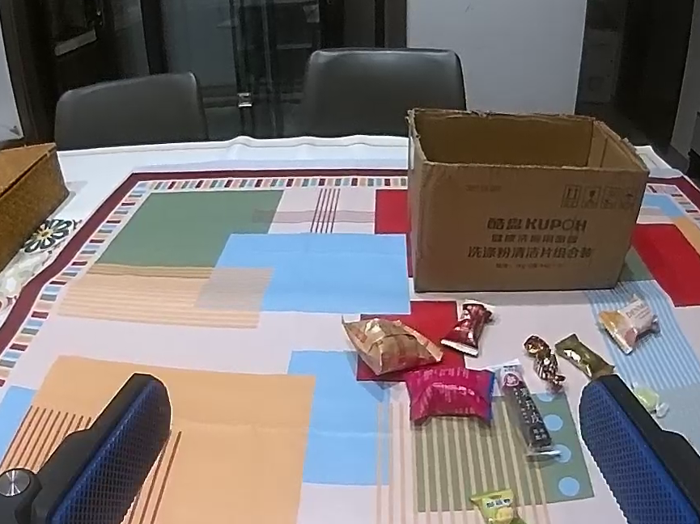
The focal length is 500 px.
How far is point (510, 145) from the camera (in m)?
0.572
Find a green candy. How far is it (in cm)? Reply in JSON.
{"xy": [498, 517], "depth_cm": 29.1}
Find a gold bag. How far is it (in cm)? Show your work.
Position in the image: (391, 344)
Edges: (392, 319), (392, 378)
Span in the image = 378 − 319 = 59 px
True span ≈ 5.2 cm
Distance from the camera = focal length × true span ÷ span in the image = 500 × 5.2 ÷ 59 = 44.1 cm
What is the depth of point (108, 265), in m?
0.560
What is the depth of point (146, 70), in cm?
169.9
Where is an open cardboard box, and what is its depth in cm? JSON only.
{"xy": [527, 213], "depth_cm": 45.8}
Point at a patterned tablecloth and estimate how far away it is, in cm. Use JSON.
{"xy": [187, 448], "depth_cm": 35.1}
